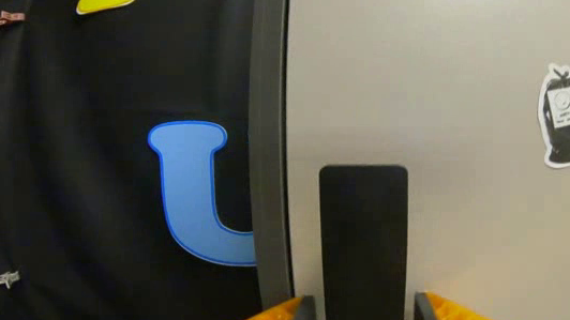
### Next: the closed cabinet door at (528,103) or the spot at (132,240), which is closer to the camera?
the closed cabinet door at (528,103)

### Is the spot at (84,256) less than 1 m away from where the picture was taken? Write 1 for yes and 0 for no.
1

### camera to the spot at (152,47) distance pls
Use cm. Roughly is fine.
66 cm

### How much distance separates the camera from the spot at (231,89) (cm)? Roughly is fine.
66 cm

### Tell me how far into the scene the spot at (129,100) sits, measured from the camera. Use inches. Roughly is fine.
27 in

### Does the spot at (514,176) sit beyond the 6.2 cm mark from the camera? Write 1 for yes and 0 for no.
1

